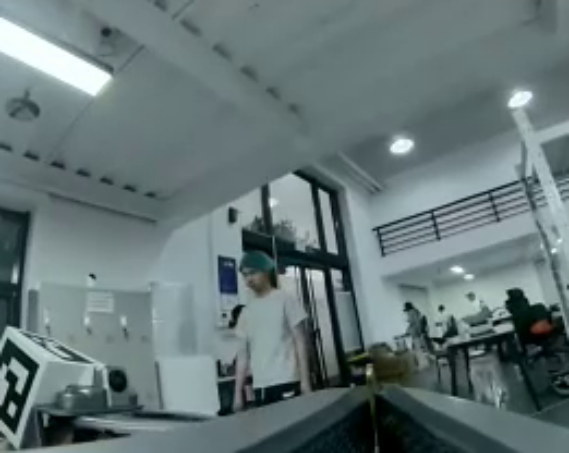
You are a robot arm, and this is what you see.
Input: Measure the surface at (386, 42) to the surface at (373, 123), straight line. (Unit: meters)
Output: 0.566
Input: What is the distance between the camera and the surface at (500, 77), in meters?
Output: 1.728
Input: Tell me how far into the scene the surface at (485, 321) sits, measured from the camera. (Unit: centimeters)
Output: 279.7
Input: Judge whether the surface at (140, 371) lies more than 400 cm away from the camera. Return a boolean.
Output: false
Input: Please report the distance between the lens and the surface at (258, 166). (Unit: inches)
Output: 112.1
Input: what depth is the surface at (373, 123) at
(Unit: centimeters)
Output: 221.3
